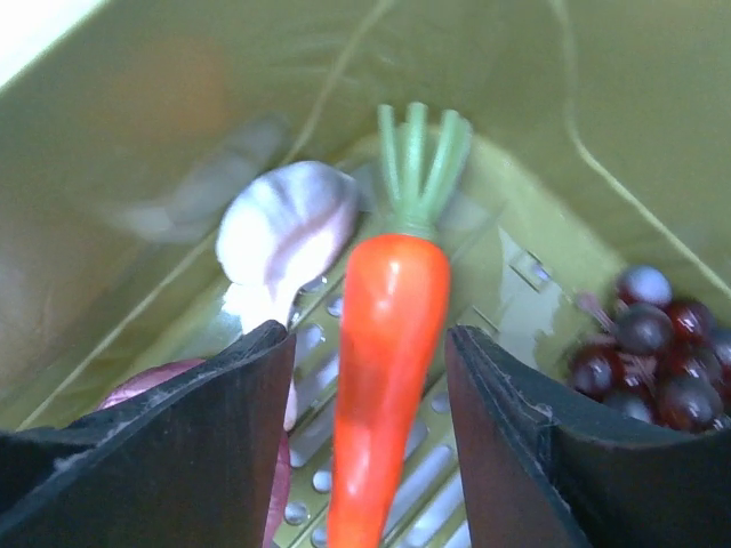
Input: How far does the spot at pixel (292,242) lie from the point of view of this shot, in cm? No need to be exact. Tell me briefly.
Output: Seen from the camera, the spot at pixel (292,242) lies at a depth of 18cm.
Input: Tell me how far into the scene the spot at pixel (43,247) sits, measured from the camera. Report lengths in cm. No need to be exact. Tell me briefly.
Output: Along the camera's viewing axis, the spot at pixel (43,247) is 11cm out.
Input: From this vantage point, how far off is the spot at pixel (499,264), in cm? No need to be exact. Tell me briefly.
Output: In this image, the depth of the spot at pixel (499,264) is roughly 22cm.
Input: Work out how far the spot at pixel (449,521) is from the spot at pixel (359,179). Report lengths in cm. No need to be exact. Tell me briefly.
Output: From the spot at pixel (449,521) to the spot at pixel (359,179) it is 15cm.
Input: Distance from camera to the spot at pixel (559,359): does it exceed 37cm?
Output: no
